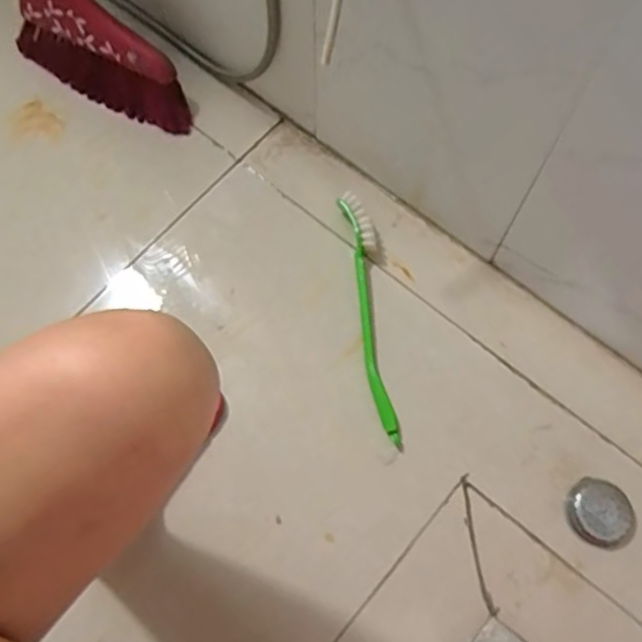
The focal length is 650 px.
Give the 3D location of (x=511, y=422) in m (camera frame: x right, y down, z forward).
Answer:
(0.237, 0.126, 0.811)

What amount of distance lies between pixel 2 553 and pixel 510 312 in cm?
67.8

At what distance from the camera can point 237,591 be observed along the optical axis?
0.747 metres

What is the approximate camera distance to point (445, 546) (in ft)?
2.502

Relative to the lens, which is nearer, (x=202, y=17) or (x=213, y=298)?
(x=213, y=298)

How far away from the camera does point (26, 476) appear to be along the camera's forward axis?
0.322 meters

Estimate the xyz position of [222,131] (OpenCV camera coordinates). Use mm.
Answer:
(-143, -277, 955)

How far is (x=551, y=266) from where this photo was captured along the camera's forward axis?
0.802 metres

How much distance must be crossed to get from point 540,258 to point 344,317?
0.833 ft

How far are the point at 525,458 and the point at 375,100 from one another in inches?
18.70

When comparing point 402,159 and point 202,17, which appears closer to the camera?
point 402,159

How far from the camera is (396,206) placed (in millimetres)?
911

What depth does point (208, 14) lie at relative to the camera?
1.001 m

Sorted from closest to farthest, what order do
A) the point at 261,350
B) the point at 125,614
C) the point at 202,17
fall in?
the point at 125,614 < the point at 261,350 < the point at 202,17

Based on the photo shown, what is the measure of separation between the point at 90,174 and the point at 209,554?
543mm

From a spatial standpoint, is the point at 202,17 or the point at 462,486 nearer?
the point at 462,486

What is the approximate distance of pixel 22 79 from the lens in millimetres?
1017

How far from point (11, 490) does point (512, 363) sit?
2.121 feet

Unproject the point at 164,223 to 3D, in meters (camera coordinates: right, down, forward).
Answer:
(-0.216, -0.134, 0.900)

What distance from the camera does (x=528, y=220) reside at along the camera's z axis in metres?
0.758

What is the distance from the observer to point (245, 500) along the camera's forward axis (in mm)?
775

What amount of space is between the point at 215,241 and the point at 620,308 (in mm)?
520

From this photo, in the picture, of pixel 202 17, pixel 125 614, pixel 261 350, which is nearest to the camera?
pixel 125 614
